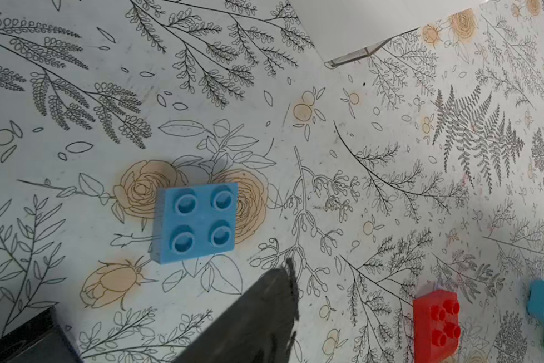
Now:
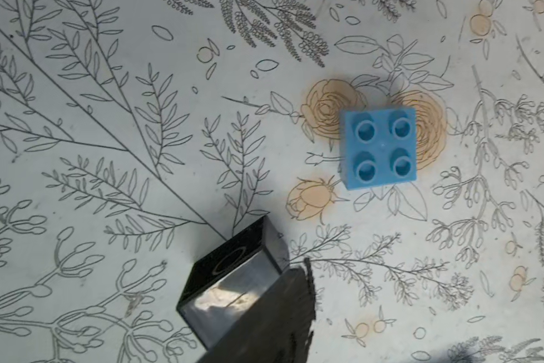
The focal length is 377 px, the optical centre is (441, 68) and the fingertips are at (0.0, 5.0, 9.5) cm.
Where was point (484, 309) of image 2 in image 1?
out of view
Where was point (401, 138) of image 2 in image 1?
[222, 210]
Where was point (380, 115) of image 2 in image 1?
[203, 189]
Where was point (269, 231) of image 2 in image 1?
[56, 323]
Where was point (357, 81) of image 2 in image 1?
[179, 161]
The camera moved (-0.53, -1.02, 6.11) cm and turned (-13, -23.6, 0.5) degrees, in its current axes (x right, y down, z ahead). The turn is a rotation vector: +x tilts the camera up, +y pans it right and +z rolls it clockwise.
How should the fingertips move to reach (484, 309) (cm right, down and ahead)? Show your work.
Same point in image 1: out of view, so can't triangulate
Depth by eye ≈ 21.1 cm
Right of the camera ≈ 2.4 cm
Down from the camera ≈ 12.6 cm
From the fingertips = (right, down, depth) - fingertips = (2.4, 12.6, 21.1) - (0.0, 5.0, 9.5) = (2.4, 7.6, 11.6) cm
Between the fingers? no
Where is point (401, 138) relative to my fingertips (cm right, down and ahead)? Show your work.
Same point in image 1: (222, 210)
Lens distortion: small, but non-square pixels can throw off triangulation
Depth by eye ≈ 16.8 cm
Right of the camera = (x - centre x) · depth / focal length = (401 - 441) · 16.8 / 377 = -1.8 cm
Down from the camera = (y - centre y) · depth / focal length = (138 - 68) · 16.8 / 377 = 3.1 cm
From the fingertips = (right, down, depth) - fingertips = (-1.8, 3.1, 16.8) - (0.0, 5.0, 9.5) = (-1.8, -1.9, 7.3) cm
Between the fingers? no
